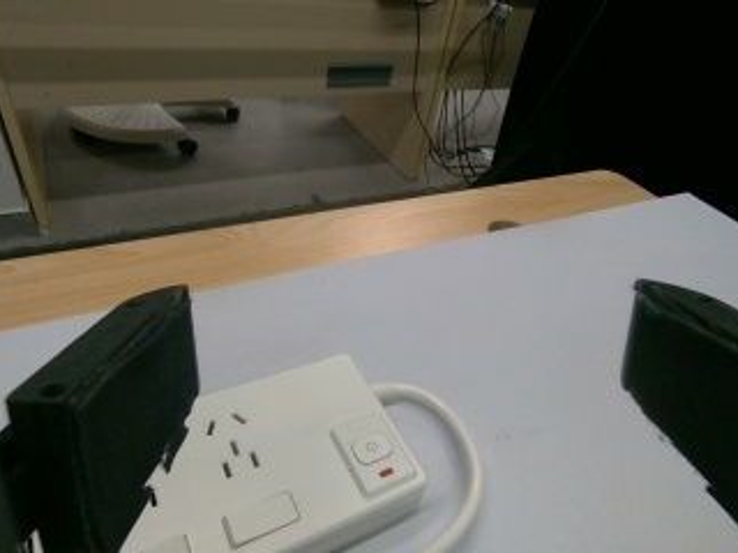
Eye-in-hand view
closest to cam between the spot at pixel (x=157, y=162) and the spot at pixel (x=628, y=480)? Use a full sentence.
The spot at pixel (x=157, y=162) and the spot at pixel (x=628, y=480) differ in depth, and the closer of them is the spot at pixel (x=628, y=480).
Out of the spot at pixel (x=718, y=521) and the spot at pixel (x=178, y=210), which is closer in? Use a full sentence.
From the camera's viewpoint, the closer of the spot at pixel (x=718, y=521) and the spot at pixel (x=178, y=210) is the spot at pixel (x=718, y=521).
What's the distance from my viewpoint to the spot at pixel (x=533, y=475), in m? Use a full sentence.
Seen from the camera, the spot at pixel (x=533, y=475) lies at a depth of 0.271 m.
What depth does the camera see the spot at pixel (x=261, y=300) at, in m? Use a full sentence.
Measured from the camera, the spot at pixel (x=261, y=300) is 0.342 m away.
